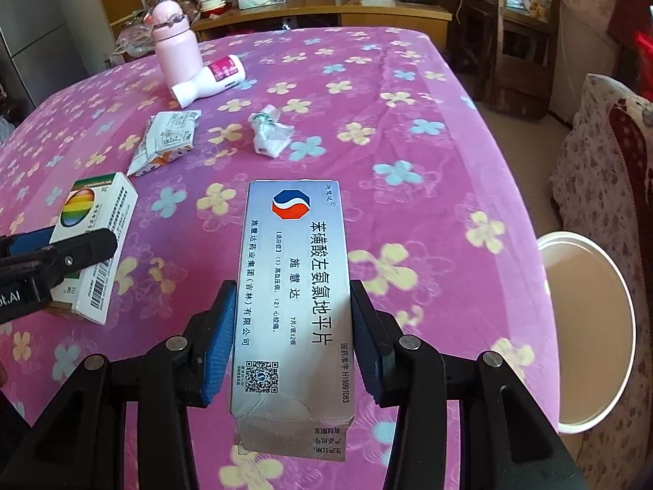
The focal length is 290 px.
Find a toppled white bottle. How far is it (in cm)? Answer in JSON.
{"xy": [210, 79], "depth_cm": 37.7}
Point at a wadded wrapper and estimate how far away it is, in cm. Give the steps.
Position in the image: (270, 133)
Edge pixels: (252, 113), (283, 150)
Size in pixels = √((283 - 252)² + (150 - 113)²) = 48 px
Actual size ≈ 4.9 cm
Depth = focal length · actual size / size in pixels = 290 · 4.9 / 48 = 29.6 cm
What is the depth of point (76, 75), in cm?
140.9
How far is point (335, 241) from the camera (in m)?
0.12
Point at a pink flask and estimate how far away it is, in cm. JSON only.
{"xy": [175, 44], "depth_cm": 34.9}
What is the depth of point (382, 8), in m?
1.00
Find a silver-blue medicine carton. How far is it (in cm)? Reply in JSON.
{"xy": [296, 304], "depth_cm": 10.6}
